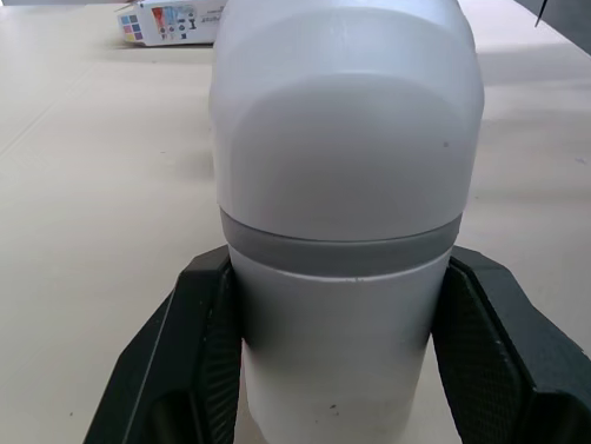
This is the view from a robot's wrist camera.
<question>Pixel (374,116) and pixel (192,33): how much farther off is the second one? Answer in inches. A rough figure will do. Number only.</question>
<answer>15</answer>
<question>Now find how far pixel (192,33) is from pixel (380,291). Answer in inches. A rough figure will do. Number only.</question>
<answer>17</answer>
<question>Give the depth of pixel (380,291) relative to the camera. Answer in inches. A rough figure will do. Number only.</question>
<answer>3</answer>
